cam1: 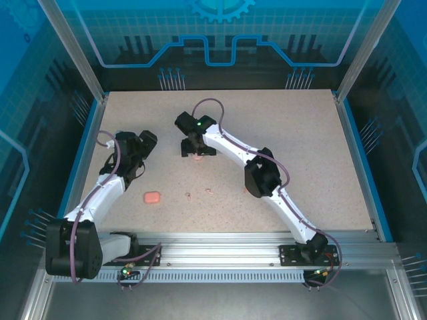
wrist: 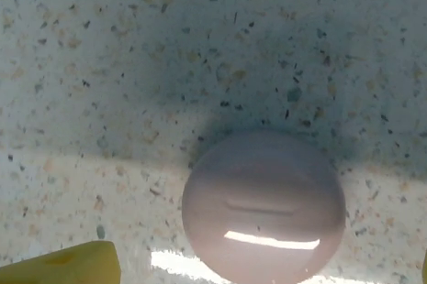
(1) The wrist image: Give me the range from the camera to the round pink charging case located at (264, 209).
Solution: 4.4 inches
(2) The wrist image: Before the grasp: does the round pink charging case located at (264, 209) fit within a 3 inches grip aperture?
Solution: yes
